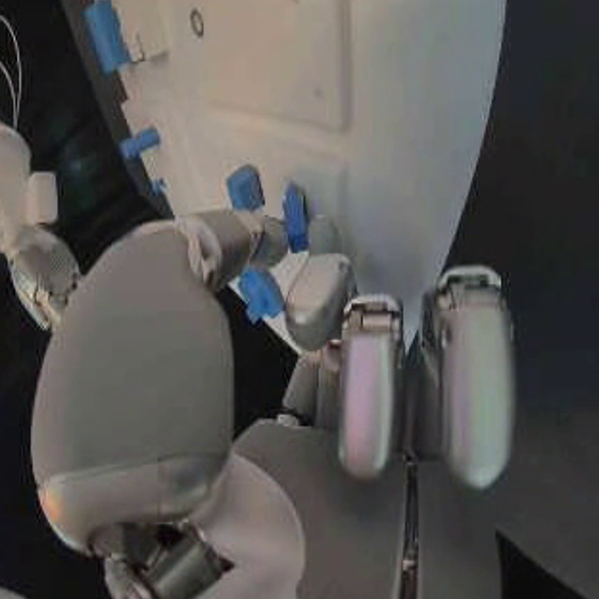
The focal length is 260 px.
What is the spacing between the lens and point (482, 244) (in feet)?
0.292

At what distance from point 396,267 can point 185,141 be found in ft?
0.628

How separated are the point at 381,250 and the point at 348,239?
1.8 centimetres

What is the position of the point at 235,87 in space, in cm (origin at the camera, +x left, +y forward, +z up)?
(3.3, 11.7, 9.1)

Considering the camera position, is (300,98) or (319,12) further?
(300,98)

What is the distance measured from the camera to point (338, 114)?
0.092m

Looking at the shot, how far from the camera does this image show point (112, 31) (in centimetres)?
14.3

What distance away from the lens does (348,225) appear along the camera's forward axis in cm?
12.7

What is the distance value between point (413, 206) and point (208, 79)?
130mm

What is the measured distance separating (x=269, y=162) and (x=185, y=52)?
0.285ft

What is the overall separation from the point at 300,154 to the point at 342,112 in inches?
1.28

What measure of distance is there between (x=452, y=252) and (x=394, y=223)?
0.027m

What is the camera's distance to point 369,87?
0.081 m

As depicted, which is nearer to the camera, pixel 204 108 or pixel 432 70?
pixel 432 70

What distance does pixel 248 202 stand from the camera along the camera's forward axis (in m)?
0.148

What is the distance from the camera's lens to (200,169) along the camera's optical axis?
0.205m

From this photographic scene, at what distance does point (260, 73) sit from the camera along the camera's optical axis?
0.101 meters

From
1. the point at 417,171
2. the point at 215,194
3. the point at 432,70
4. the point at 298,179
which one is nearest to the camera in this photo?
the point at 432,70

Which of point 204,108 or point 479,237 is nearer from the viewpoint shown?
point 479,237

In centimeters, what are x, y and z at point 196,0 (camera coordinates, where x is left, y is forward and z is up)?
(5.1, 9.2, 12.7)

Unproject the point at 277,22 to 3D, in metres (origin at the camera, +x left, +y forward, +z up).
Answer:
(0.006, 0.079, 0.087)

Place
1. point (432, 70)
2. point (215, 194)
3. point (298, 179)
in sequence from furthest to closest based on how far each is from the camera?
point (215, 194)
point (298, 179)
point (432, 70)

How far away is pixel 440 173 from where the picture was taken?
83mm
